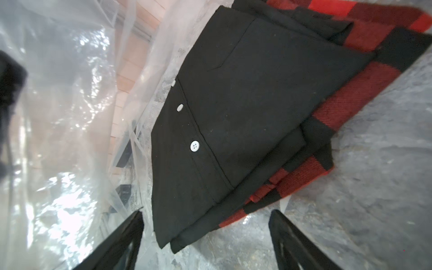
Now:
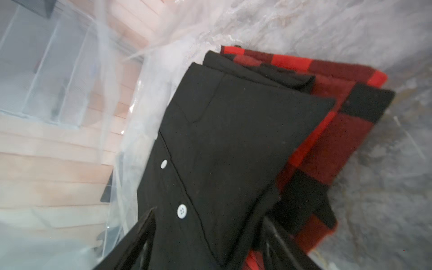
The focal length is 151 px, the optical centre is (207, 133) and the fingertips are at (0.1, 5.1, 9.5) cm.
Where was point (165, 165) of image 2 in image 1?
[181, 108]
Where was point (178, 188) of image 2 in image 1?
[192, 127]
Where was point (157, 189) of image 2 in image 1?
[171, 129]
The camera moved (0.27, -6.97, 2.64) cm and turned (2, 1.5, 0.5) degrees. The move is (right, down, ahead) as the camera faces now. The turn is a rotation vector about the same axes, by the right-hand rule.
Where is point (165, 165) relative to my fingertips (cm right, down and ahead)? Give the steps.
Match in image 1: (181, 108)
Lens distortion: small, but non-square pixels can throw off triangulation
Depth by eye ≈ 20.7 cm
Right of the camera ≈ -5.8 cm
Down from the camera ≈ 4.0 cm
From the fingertips = (right, down, depth) - fingertips = (-5.8, 4.0, 20.7) - (0.1, 5.1, 9.5) = (-5.9, -1.1, 11.2) cm
Between the fingers? no
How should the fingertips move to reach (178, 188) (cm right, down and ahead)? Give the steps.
Match in image 1: (192, 127)
Lens distortion: small, but non-square pixels can throw off triangulation
Depth by eye ≈ 17.4 cm
Right of the camera ≈ -3.4 cm
Down from the camera ≈ 5.9 cm
From the fingertips = (right, down, depth) - fingertips = (-3.4, 5.9, 17.4) - (0.1, 5.1, 9.5) = (-3.5, 0.8, 7.9) cm
Between the fingers? no
